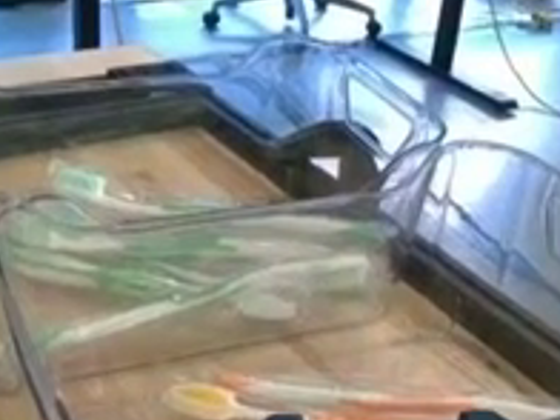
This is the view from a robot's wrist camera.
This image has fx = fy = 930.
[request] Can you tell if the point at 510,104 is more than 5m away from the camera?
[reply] no
